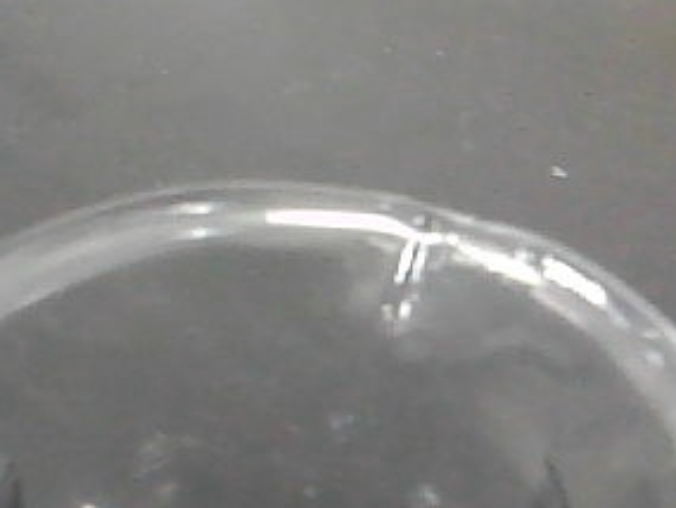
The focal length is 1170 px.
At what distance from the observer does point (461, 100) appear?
27.3cm

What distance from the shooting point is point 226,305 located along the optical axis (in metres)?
0.10

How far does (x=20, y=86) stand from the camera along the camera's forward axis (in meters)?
0.29

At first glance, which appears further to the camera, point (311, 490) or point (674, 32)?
point (674, 32)

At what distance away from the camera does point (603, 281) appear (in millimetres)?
99

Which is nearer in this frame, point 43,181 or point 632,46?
point 43,181

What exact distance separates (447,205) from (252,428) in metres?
0.13

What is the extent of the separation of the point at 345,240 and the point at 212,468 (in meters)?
0.03

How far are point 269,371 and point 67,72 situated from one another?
208 mm

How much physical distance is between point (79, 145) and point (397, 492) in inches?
6.83

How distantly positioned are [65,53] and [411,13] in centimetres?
9.2

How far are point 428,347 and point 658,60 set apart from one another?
19.5 cm

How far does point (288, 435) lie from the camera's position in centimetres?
11.0

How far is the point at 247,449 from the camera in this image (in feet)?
0.36

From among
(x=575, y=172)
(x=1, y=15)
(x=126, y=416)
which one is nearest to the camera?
(x=126, y=416)

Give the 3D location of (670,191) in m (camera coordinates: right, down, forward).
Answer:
(0.066, -0.013, 0.236)

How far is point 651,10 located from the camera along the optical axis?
0.991 ft

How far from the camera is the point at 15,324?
94 millimetres

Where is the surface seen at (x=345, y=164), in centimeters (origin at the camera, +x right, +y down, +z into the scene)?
(0.1, -1.9, 25.2)

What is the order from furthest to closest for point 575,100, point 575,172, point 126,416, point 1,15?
1. point 1,15
2. point 575,100
3. point 575,172
4. point 126,416

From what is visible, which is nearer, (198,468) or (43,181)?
(198,468)

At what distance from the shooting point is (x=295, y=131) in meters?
0.27

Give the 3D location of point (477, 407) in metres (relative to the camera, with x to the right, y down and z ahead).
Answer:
(0.013, 0.014, 0.107)
